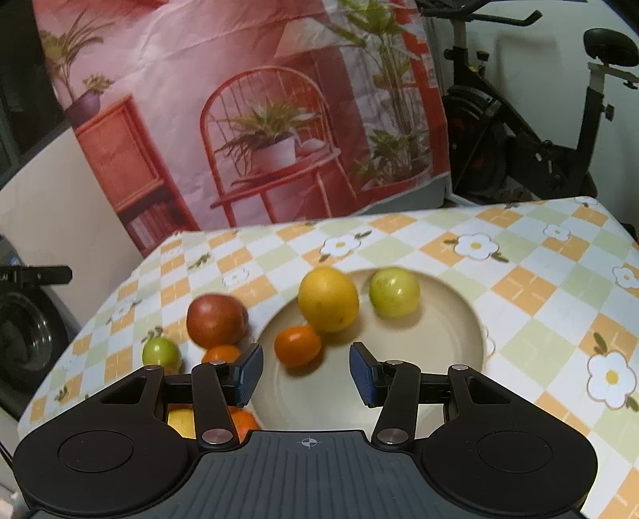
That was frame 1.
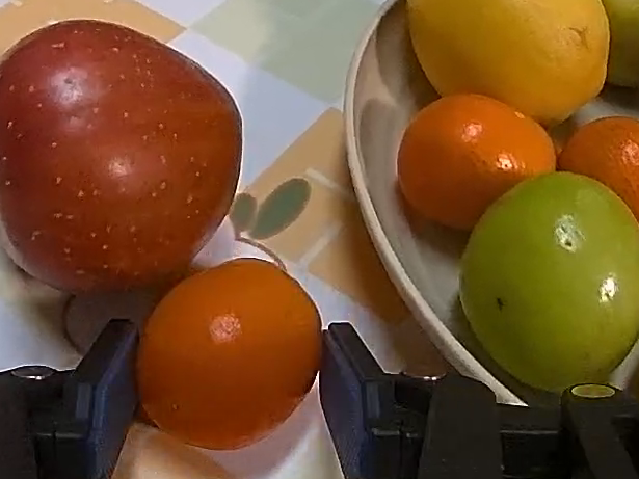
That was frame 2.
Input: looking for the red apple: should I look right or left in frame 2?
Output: Left
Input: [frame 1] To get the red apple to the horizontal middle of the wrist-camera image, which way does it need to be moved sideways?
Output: Right
